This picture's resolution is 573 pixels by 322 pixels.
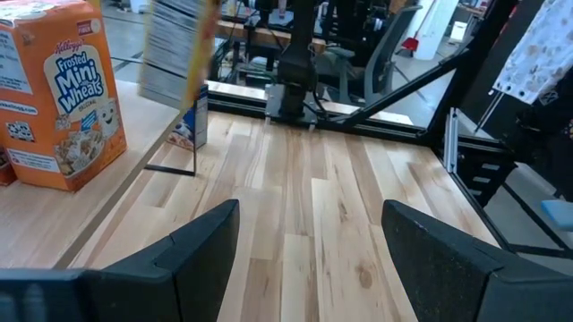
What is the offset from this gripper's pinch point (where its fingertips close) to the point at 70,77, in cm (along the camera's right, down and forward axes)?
(-15.9, -7.8, 8.6)

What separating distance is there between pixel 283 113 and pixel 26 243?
1.838ft

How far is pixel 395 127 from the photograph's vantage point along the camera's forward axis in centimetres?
75.9

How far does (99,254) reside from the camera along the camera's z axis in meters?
0.342

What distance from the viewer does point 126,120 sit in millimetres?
319

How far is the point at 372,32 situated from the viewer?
156.8cm

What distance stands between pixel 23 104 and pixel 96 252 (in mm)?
227

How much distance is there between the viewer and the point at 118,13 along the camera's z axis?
14.339 ft

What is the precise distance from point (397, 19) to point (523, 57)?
6.234ft

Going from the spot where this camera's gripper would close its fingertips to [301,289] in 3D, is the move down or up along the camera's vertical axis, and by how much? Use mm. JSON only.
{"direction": "down", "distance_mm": 134}

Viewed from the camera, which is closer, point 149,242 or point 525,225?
point 149,242

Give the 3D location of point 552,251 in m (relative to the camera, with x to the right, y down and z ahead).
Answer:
(1.568, 0.523, 1.703)

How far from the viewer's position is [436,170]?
0.649 m

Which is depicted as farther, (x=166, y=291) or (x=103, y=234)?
(x=103, y=234)

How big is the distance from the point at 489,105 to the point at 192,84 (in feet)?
11.672

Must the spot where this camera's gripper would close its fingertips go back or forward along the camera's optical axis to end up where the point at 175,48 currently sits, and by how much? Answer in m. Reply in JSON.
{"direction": "forward", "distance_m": 0.126}

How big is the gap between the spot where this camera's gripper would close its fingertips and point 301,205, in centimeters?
37.1

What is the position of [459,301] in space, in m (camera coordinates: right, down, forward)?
(0.040, 0.032, 0.066)

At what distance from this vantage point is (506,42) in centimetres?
282.7

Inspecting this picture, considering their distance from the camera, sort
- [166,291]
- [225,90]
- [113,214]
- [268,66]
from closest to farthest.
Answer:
[166,291]
[113,214]
[225,90]
[268,66]

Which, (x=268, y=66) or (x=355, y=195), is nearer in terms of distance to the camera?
(x=355, y=195)

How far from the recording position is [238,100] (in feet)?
2.392

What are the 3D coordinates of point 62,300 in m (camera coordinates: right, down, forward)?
(-0.029, 0.018, 0.037)

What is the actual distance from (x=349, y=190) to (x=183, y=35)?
1.283ft

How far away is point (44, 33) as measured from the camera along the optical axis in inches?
6.78

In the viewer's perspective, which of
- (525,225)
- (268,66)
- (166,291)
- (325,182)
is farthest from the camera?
(268,66)

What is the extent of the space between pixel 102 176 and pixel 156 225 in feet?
0.554
